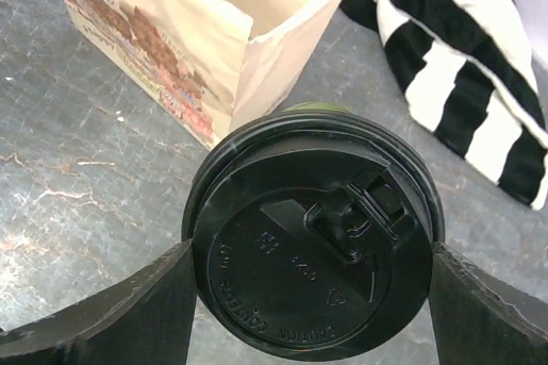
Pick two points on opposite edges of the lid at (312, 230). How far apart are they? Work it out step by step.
True span ≈ 8.3 cm
Opposite edges: (273, 353), (350, 114)
Apparent span = √((350 - 273)² + (353 - 114)²) = 251 px
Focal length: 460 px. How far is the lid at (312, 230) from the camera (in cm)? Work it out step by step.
Depth = focal length × true span / apparent span = 460 × 8.3 / 251 = 15.2 cm
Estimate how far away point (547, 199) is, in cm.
62.0
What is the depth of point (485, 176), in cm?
59.2
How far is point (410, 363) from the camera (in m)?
0.509
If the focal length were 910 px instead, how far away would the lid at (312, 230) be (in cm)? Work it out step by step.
Depth = focal length × true span / apparent span = 910 × 8.3 / 251 = 30.1 cm
